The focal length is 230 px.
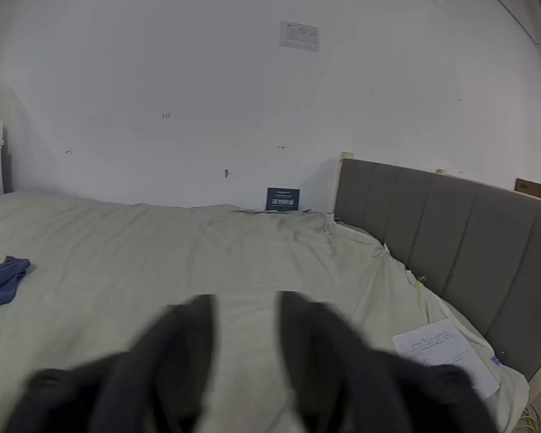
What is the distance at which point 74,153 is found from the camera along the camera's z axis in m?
0.989

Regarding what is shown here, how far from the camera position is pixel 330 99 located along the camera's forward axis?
3.702ft

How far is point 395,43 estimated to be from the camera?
1.058 metres

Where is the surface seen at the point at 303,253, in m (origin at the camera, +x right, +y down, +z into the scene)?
(0.101, 0.115, 0.708)

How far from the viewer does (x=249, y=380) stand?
0.297 meters

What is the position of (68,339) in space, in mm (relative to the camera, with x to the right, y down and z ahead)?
(-339, 226, 263)

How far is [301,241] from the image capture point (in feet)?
2.630

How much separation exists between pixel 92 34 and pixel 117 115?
59.2 centimetres

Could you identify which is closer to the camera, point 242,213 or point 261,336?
point 261,336

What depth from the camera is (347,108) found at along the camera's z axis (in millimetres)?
1155

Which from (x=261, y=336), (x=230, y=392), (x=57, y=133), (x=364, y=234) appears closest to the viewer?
(x=230, y=392)

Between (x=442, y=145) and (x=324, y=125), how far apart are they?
941mm

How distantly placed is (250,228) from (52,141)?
133.5cm

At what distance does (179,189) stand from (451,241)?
116.9 centimetres

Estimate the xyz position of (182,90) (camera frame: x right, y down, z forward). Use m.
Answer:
(-0.444, -0.636, 1.007)

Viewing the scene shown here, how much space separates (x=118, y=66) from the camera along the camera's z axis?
35.22 inches

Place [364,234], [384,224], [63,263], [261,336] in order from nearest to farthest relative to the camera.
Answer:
[261,336]
[63,263]
[384,224]
[364,234]

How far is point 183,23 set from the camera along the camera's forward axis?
884 millimetres

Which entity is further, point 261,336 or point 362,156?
point 362,156

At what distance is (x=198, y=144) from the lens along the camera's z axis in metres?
1.104

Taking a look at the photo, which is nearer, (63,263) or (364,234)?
(63,263)

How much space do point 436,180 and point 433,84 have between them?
123.7 centimetres

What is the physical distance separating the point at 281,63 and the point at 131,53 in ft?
2.712
